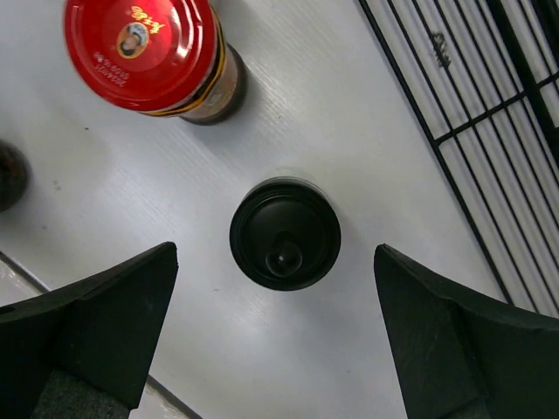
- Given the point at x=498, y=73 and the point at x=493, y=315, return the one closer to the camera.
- the point at x=493, y=315
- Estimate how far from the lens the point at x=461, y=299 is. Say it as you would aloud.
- eight centimetres
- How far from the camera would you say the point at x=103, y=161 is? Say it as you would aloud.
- twenty-nine centimetres
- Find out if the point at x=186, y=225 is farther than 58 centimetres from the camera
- no
